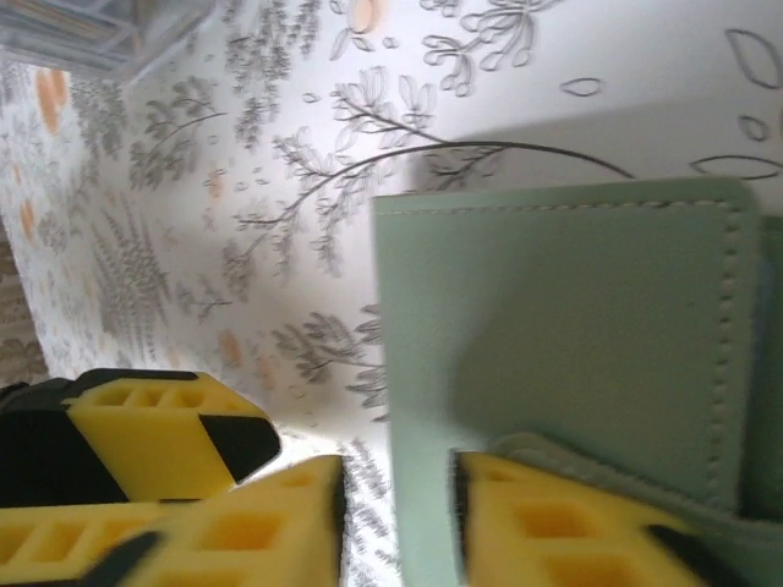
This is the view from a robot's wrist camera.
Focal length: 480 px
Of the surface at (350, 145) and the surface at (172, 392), the surface at (350, 145) is lower.
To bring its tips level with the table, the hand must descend 3 cm.
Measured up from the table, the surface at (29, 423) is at 7 cm.
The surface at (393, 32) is 0 cm above the table.
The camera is 9 cm above the table.
